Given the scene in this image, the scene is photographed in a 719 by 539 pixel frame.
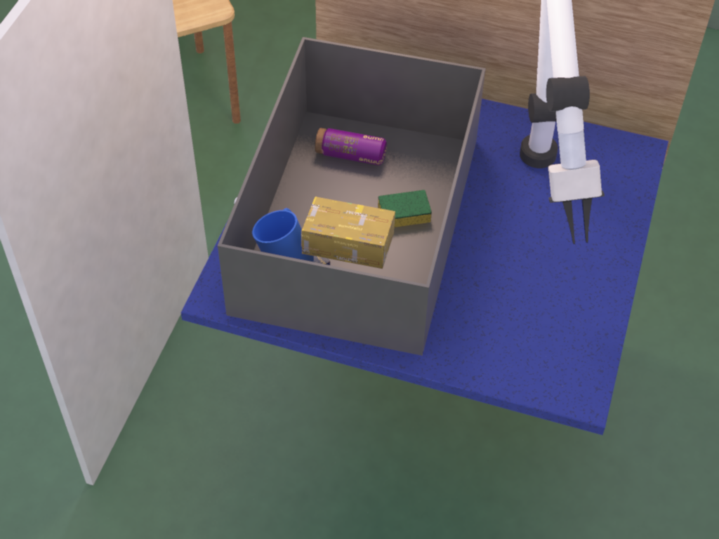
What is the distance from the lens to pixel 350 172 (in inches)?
103.35

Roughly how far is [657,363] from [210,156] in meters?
1.566

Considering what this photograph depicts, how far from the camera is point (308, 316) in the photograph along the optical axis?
2318 mm

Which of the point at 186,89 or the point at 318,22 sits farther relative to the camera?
the point at 186,89

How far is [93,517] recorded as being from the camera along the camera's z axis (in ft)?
10.207

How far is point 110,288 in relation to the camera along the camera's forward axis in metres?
2.942

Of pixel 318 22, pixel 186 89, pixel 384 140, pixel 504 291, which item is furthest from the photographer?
pixel 186 89

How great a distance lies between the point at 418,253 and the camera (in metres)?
2.485

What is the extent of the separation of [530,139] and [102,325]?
3.759 feet

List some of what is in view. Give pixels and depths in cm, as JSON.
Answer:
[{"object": "mug", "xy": [280, 235], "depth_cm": 235.6}, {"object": "jar", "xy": [351, 146], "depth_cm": 260.2}]

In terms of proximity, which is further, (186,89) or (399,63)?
(186,89)

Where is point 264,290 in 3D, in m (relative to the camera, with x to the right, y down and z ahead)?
(-0.182, 0.040, 2.286)

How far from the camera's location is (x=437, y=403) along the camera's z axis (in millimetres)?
3338

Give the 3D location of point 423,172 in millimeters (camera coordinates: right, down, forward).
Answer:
(140, -214, 2628)

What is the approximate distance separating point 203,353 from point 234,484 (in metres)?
0.436

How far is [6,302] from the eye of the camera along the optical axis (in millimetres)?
3536

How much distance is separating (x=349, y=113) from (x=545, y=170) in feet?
1.514

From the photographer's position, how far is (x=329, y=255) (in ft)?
7.490
